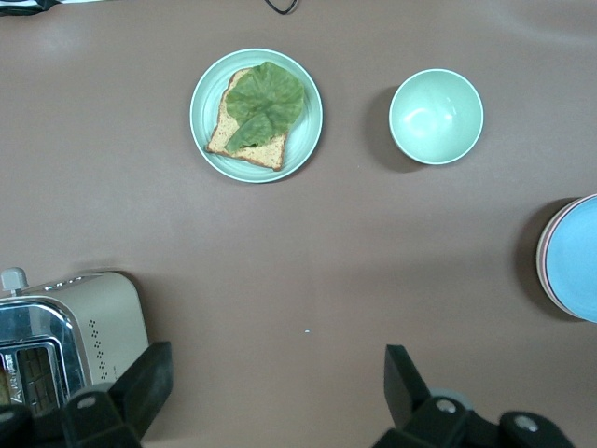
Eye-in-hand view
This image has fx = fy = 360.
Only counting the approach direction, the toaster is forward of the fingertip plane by 24cm.
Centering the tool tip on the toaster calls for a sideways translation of 25cm left.
